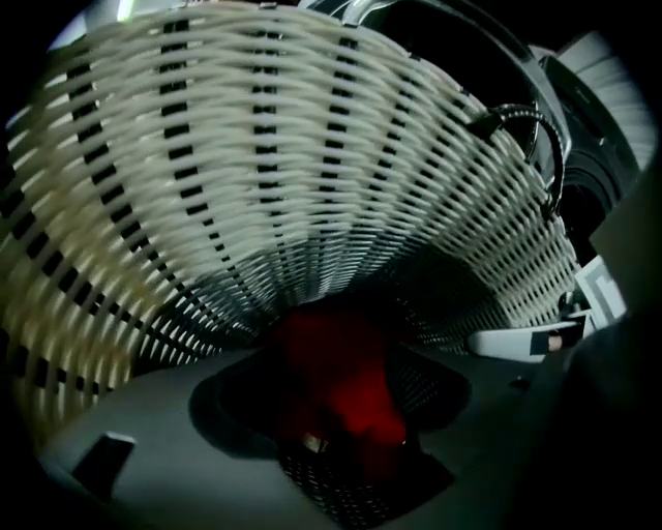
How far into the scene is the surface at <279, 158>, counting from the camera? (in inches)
Approximately 2.6 inches.
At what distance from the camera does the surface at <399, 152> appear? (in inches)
About 3.3 inches.
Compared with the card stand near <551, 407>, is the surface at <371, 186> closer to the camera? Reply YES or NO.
I can't spot any card stand.
